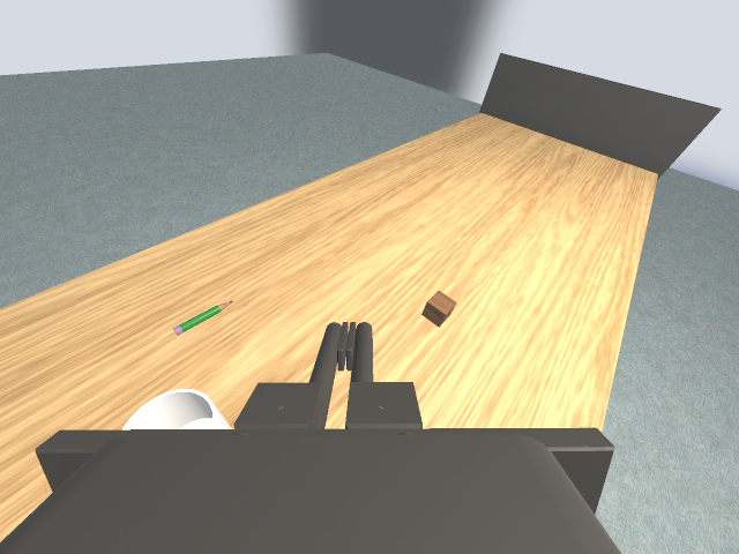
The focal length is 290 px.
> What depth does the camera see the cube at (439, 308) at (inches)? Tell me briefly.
About 17.9 in from the camera.
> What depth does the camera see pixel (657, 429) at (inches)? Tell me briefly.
About 43.1 in from the camera.
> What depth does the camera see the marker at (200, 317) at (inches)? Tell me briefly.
About 16.6 in from the camera.
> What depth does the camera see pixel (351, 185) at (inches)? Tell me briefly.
About 29.7 in from the camera.
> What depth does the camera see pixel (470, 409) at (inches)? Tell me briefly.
About 15.3 in from the camera.
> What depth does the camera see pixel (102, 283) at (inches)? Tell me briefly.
About 18.0 in from the camera.
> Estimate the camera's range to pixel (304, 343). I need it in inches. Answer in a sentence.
It's 16.8 in away.
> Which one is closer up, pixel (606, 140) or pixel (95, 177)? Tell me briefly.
Pixel (606, 140), it seems.
